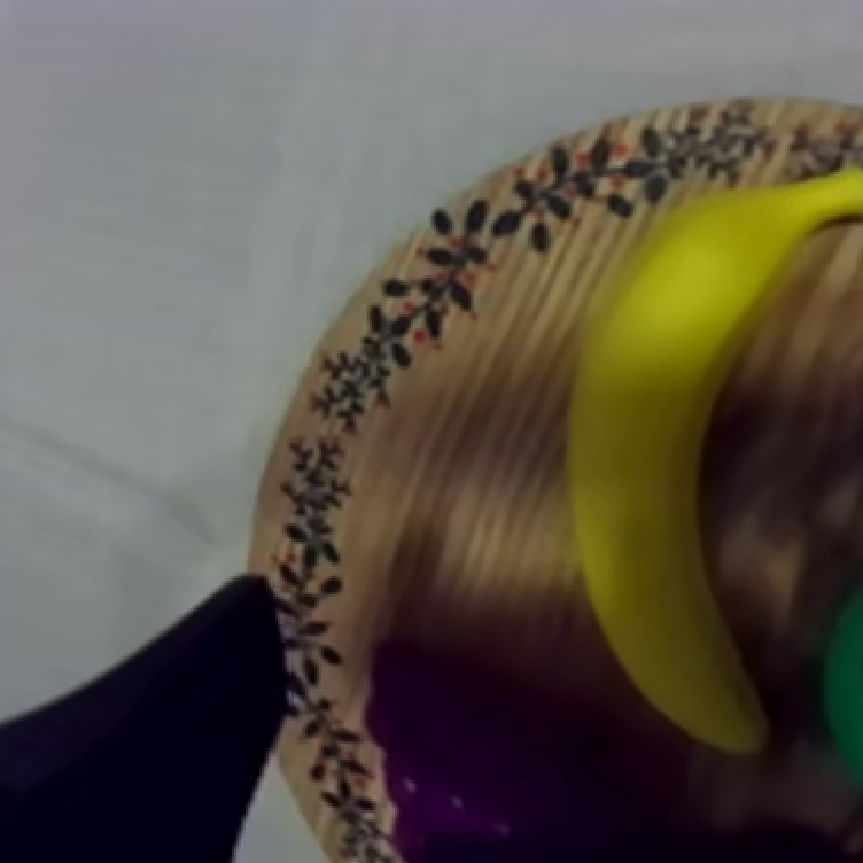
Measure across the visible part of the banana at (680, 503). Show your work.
Real size ≈ 13.2 cm
Edge pixels: (642, 691), (746, 189)
Size in the image = sqrt((746 - 642)^2 + (691 - 189)^2) = 513 px
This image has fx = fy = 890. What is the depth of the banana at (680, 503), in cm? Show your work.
Distance = focal length * real size / size in the image = 890 * 13.2 / 513 = 22.9 cm
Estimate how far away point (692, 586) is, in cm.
22.3
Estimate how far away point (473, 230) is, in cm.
25.2
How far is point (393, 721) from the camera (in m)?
0.24
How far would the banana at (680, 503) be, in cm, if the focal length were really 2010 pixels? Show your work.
Distance = focal length * real size / size in the image = 2010 * 13.2 / 513 = 51.7 cm
